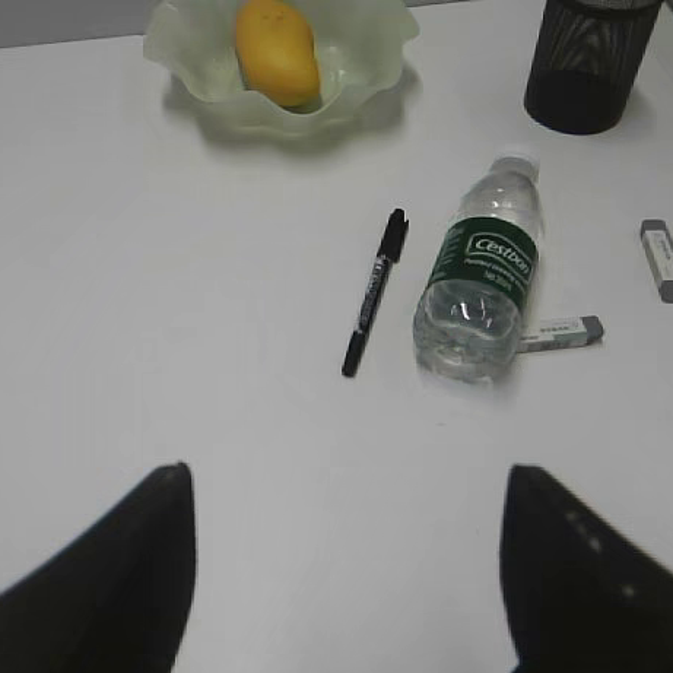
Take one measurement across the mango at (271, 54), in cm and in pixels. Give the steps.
True size ≈ 6.0 cm
Edges: (239, 58), (314, 50)
Apparent size = √((314 - 239)² + (58 - 50)²) = 75 px
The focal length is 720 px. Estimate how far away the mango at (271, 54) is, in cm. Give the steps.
Depth = focal length × true size / apparent size = 720 × 6.0 / 75 = 57.6 cm
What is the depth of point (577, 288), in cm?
46.2
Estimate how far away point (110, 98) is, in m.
0.600
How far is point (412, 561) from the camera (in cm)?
35.1
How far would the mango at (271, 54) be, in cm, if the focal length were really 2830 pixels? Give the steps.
Depth = focal length × true size / apparent size = 2830 × 6.0 / 75 = 226.4 cm
